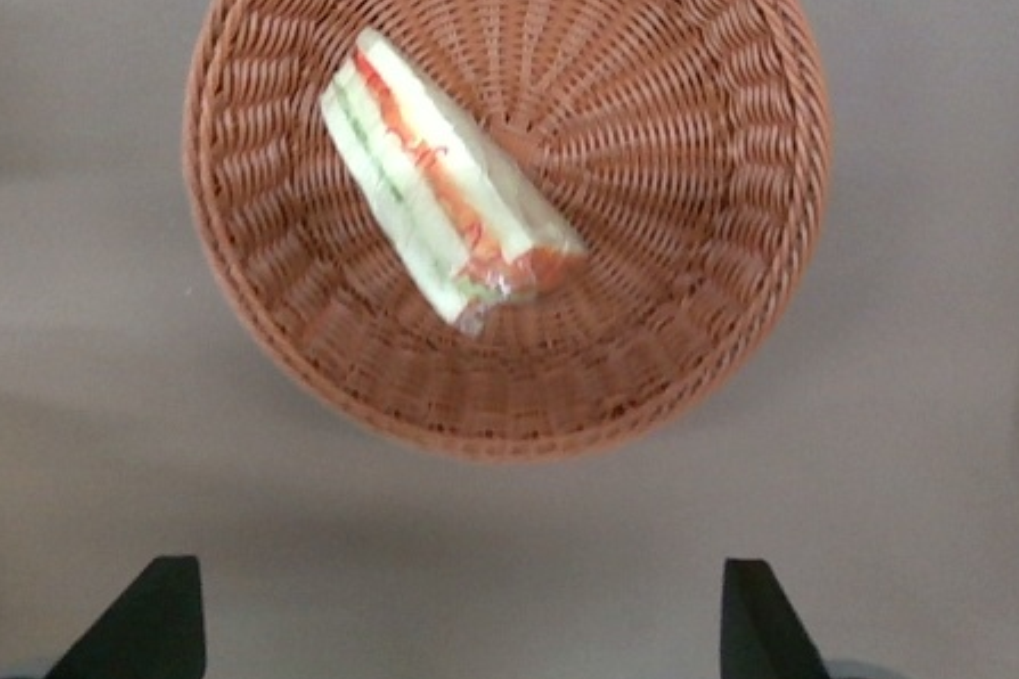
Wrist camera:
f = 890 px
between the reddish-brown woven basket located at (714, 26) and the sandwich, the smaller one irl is the sandwich.
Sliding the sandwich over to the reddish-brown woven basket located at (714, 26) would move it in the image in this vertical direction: up.
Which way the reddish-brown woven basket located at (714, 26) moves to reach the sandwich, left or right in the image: left.
